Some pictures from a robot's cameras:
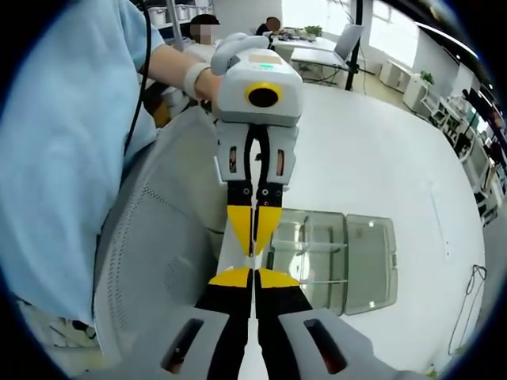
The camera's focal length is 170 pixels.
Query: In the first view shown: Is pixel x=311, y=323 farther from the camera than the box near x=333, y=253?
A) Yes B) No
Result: B
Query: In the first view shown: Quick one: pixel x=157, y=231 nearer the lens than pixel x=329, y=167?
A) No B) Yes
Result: B
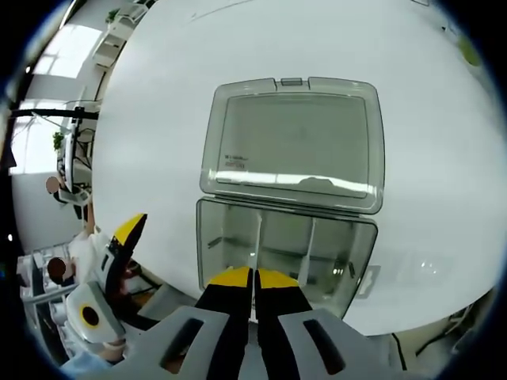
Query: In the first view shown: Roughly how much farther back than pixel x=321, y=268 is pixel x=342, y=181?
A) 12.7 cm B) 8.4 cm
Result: B
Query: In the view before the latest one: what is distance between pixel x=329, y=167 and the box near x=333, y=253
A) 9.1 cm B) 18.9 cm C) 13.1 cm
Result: B
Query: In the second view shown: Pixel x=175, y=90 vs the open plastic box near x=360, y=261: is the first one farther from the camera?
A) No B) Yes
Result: B
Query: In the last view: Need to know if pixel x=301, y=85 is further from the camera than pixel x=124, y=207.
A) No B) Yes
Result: A
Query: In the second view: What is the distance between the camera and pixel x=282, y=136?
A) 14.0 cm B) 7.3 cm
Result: A
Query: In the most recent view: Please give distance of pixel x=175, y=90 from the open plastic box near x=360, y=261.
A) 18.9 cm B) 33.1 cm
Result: B
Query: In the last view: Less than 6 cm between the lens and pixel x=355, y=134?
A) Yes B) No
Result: B
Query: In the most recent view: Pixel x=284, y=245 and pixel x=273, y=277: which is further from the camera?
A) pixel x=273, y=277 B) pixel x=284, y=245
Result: B
